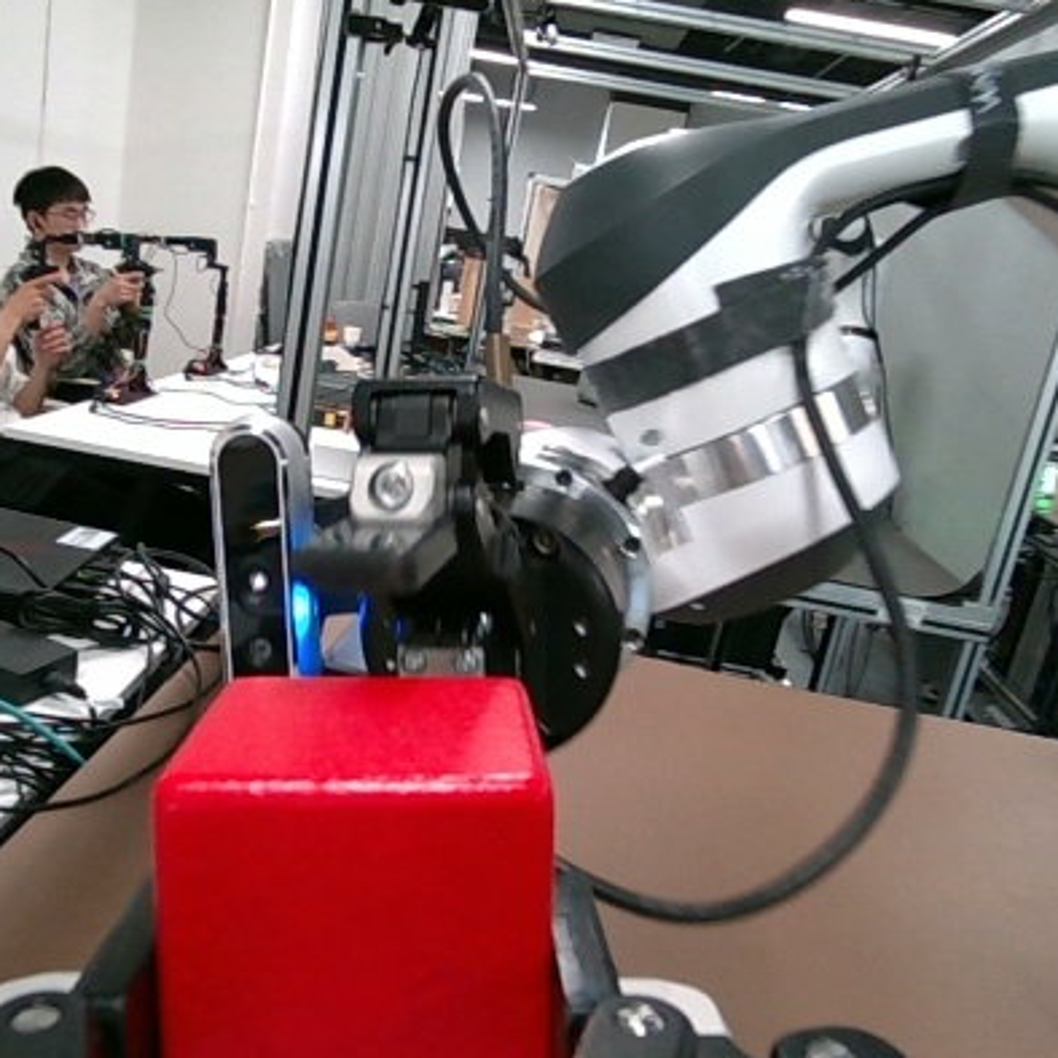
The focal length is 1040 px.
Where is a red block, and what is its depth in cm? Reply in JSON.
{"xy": [353, 828], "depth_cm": 12.9}
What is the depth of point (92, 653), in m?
1.09
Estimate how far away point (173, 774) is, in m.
0.13
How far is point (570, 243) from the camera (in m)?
0.38
